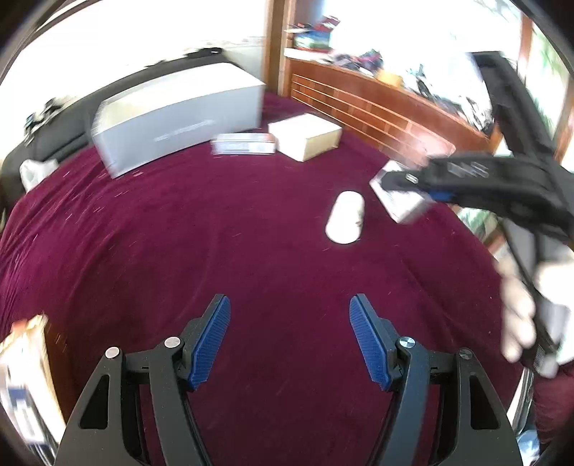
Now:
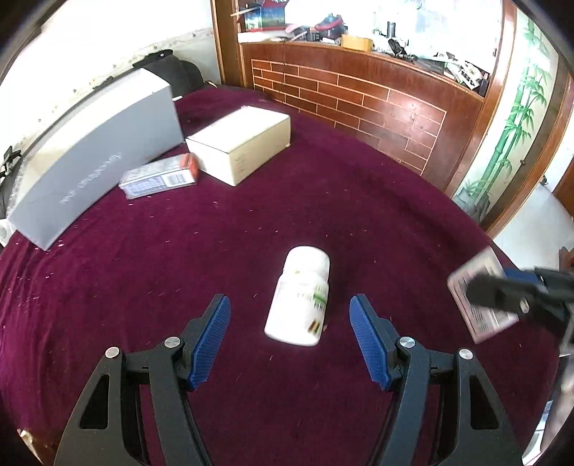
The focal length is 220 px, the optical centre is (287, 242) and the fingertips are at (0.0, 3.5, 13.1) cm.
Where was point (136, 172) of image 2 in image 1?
[229, 135]
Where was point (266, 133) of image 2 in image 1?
[326, 134]
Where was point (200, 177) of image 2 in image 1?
[275, 152]
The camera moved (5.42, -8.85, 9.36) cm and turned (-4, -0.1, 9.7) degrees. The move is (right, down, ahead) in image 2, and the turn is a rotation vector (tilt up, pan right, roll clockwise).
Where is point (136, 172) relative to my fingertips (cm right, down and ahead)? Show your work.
In image 1: (229, 135)
Lens distortion: too large to triangulate
Depth by eye ≈ 20.2 cm
Right of the camera ≈ -17.5 cm
Down from the camera ≈ -8.2 cm
Offset = (right, down, depth) - fingertips = (-17.5, -8.2, 20.2) - (0.0, 3.5, 13.1) = (-17.5, -11.7, 7.1) cm
Is that point where the fingertips would close? no
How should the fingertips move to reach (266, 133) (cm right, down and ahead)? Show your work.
In image 1: (326, 134)
Lens distortion: too large to triangulate
Depth by eye ≈ 21.2 cm
Right of the camera ≈ -2.3 cm
Down from the camera ≈ -11.6 cm
Offset = (right, down, depth) - fingertips = (-2.3, -11.6, 21.2) - (0.0, 3.5, 13.1) = (-2.3, -15.1, 8.1) cm
Is that point where the fingertips would close? no
